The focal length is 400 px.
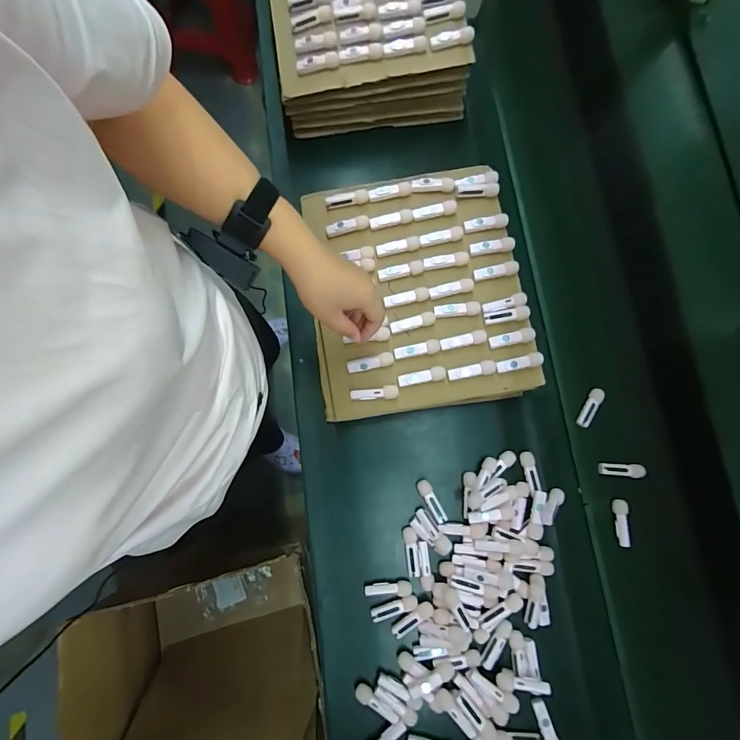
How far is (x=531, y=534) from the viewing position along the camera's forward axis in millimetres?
560

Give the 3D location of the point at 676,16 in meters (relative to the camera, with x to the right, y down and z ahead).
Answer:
(0.585, -0.674, 0.760)

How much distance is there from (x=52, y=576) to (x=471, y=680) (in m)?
0.528

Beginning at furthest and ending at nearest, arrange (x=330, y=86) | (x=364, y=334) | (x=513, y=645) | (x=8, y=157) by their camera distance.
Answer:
(x=330, y=86)
(x=513, y=645)
(x=364, y=334)
(x=8, y=157)

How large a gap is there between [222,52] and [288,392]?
4.099ft

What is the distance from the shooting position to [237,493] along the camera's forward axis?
1.225 meters

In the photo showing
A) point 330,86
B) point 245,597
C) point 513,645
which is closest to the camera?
point 513,645

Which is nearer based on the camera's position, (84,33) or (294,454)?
(84,33)

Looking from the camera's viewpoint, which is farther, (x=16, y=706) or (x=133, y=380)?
(x=16, y=706)

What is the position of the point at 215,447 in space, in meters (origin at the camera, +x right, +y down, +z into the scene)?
(-0.143, 0.072, 0.370)

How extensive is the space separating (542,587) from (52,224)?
0.646m

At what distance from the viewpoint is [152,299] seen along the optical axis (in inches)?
8.43

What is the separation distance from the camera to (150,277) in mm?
216

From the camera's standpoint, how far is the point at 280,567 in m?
0.947

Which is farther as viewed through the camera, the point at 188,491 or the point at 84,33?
the point at 188,491

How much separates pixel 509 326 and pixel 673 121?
673mm

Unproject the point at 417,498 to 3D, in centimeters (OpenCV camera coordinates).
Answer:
(7.1, 18.9, 58.8)

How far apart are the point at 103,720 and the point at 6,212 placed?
34.53 inches

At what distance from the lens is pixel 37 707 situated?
1.120m

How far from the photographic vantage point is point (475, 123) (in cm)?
80.4

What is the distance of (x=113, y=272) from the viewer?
0.192 m

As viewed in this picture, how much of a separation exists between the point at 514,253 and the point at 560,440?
28.4 cm

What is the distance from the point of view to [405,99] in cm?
64.6
